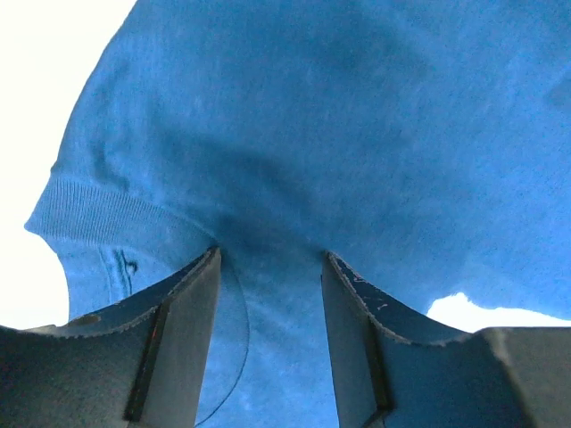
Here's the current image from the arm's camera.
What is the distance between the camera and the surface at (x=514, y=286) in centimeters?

Roughly 16.7cm.

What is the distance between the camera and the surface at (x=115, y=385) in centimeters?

Roughly 6.1cm.

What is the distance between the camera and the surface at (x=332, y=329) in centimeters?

Roughly 12.1cm.

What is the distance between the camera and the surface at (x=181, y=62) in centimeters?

Roughly 11.3cm.

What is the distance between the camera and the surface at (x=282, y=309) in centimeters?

Roughly 16.1cm.

